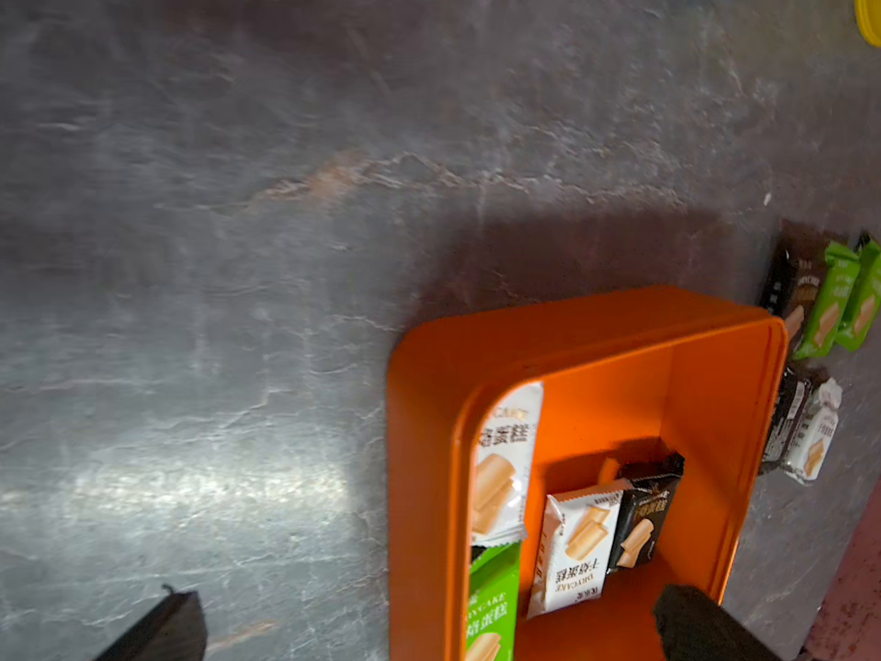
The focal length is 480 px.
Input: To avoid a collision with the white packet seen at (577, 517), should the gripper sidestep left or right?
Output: left
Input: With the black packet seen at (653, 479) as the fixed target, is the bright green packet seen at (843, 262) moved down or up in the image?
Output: down
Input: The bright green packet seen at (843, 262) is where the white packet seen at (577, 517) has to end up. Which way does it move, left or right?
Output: right
